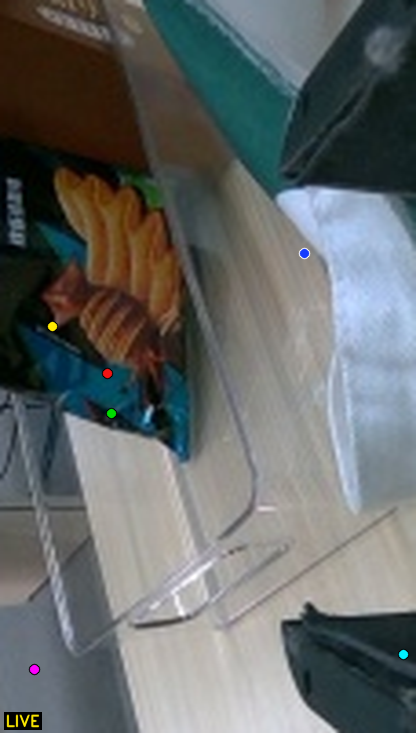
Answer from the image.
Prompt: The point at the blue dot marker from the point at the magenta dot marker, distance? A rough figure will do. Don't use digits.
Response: Two hundred nine centimetres

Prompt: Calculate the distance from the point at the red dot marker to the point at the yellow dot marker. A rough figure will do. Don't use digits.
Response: Three centimetres

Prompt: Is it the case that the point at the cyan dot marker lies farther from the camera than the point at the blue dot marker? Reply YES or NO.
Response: NO

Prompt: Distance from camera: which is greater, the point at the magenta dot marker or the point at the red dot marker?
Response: The point at the magenta dot marker

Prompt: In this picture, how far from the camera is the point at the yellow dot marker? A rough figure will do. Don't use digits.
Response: Thirty-five centimetres

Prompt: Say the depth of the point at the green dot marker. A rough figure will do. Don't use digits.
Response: Thirty-eight centimetres

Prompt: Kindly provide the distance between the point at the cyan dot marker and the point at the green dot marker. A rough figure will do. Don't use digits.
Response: Thirty-one centimetres

